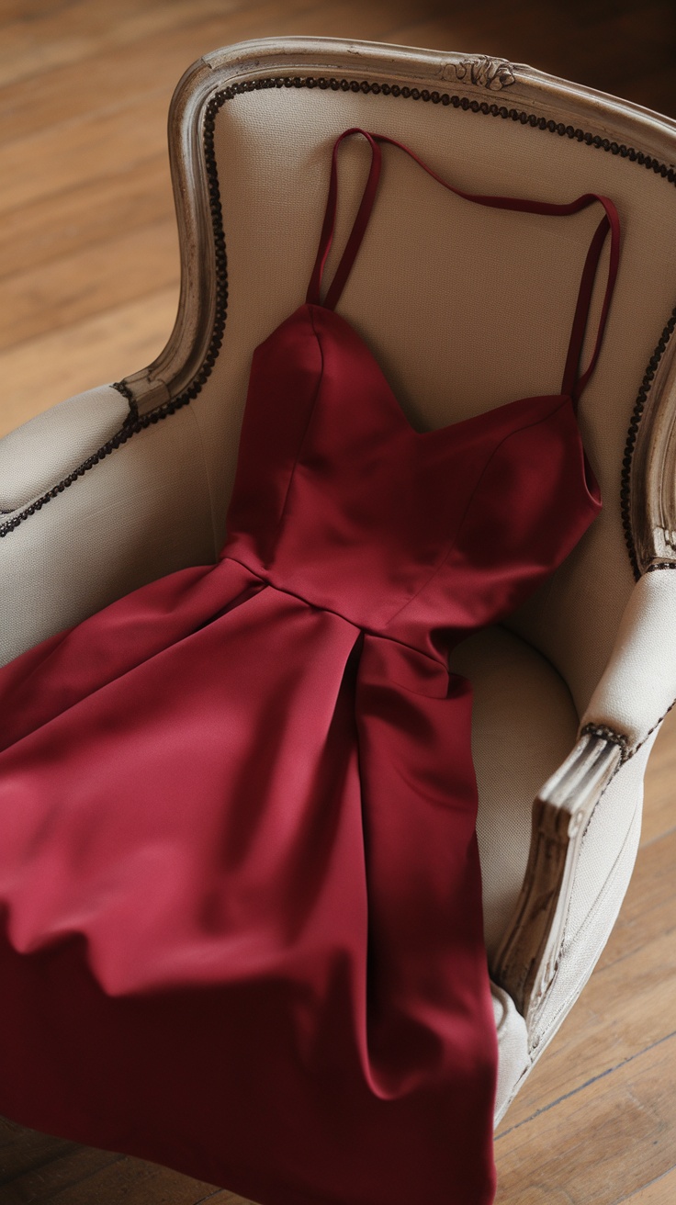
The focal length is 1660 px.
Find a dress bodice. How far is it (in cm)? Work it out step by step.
Pixel: (404, 481)
Endpoints: (248, 405), (574, 543)
Size in the image = √((574 − 248)² + (543 − 405)²) = 354 px
Real size ≈ 39.8 cm
Depth = focal length × real size ÷ size in the image = 1660 × 39.8 ÷ 354 = 186.6 cm
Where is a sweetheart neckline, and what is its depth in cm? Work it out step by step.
Pixel: (395, 400)
Endpoints: (289, 316), (581, 441)
Size in the image = √((581 − 289)² + (441 − 316)²) = 318 px
Real size ≈ 35.8 cm
Depth = focal length × real size ÷ size in the image = 1660 × 35.8 ÷ 318 = 186.9 cm
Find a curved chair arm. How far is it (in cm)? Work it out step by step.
Pixel: (552, 872)
Endpoints: (518, 1010), (591, 733)
Size in the image = √((591 − 518)² + (1010 − 733)²) = 286 px
Real size ≈ 27.2 cm
Depth = focal length × real size ÷ size in the image = 1660 × 27.2 ÷ 286 = 157.9 cm
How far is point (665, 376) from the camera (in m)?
1.769
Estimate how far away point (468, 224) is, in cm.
185.0
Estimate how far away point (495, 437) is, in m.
1.827
